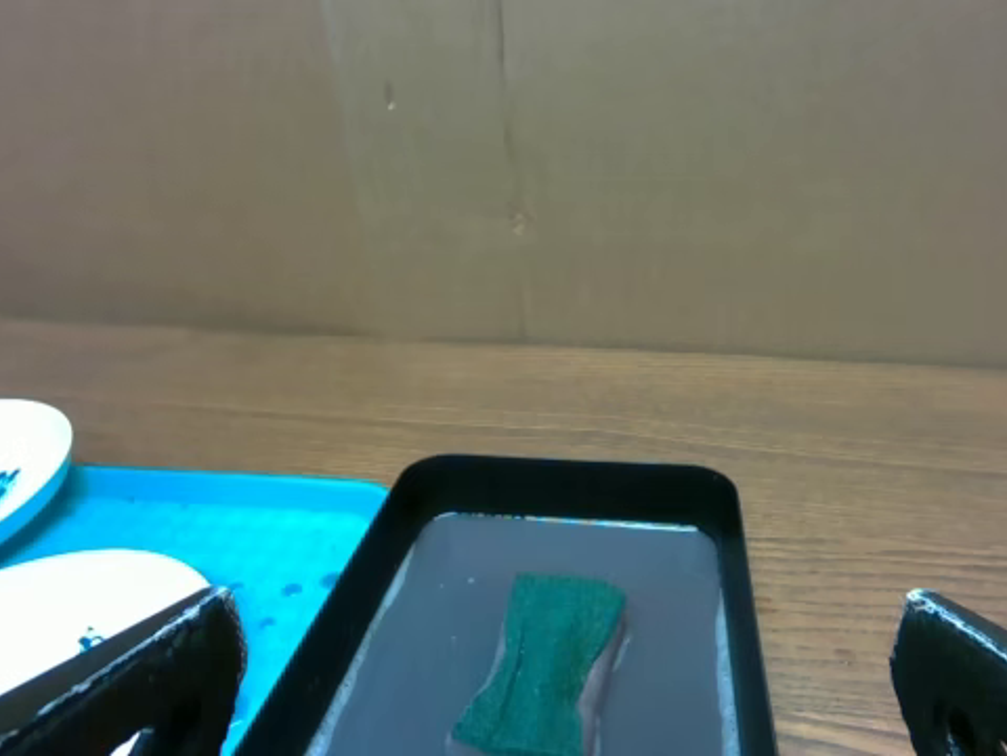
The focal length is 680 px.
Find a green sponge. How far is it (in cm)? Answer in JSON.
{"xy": [531, 715], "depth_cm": 26.3}
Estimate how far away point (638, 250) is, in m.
0.59
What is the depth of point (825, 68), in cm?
49.8
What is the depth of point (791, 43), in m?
0.49
